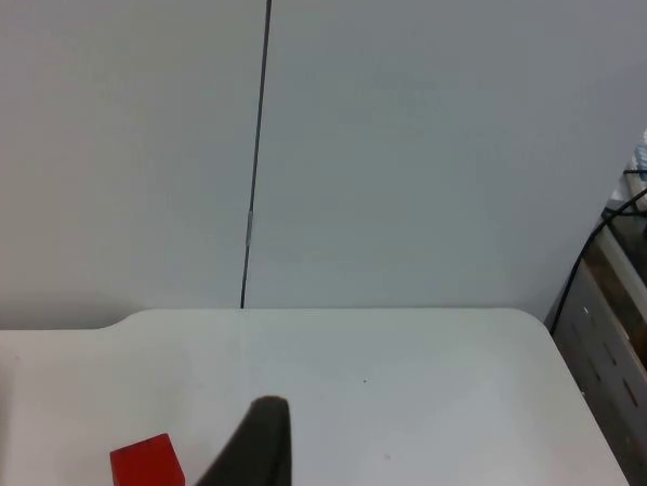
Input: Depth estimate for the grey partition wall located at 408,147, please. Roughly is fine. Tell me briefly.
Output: Looks like 64 cm.
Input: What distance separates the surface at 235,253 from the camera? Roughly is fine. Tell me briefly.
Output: The surface at 235,253 sits about 70 cm away.
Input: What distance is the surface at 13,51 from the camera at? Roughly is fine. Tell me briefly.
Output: Roughly 52 cm from the viewpoint.
